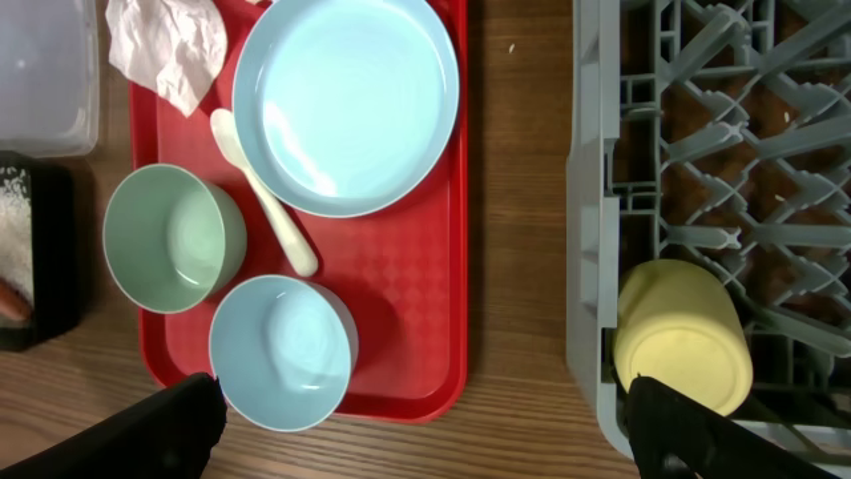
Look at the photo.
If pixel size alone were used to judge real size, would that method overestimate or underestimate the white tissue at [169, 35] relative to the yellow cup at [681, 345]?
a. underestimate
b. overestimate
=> a. underestimate
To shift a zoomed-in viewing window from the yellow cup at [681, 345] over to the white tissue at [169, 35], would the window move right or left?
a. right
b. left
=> b. left
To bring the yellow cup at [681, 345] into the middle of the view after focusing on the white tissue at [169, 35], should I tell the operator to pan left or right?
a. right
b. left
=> a. right
